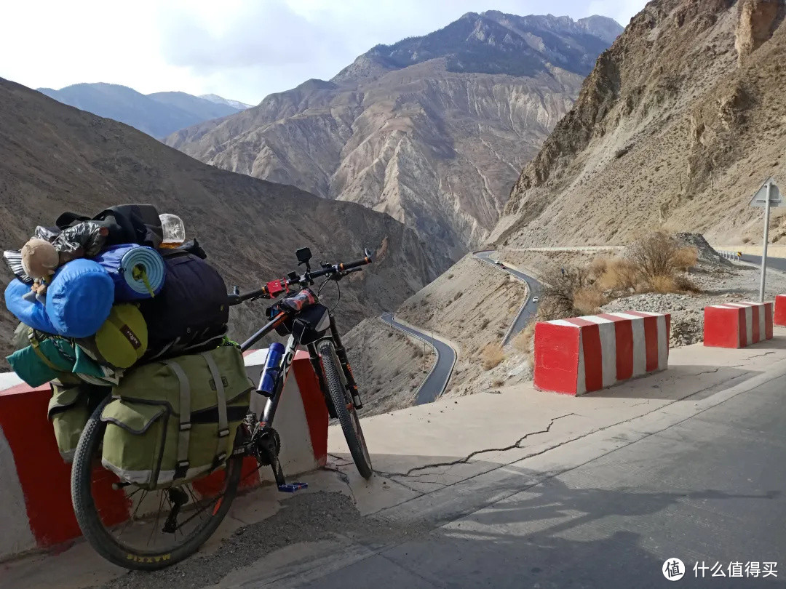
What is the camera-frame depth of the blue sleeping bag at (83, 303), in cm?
249.0
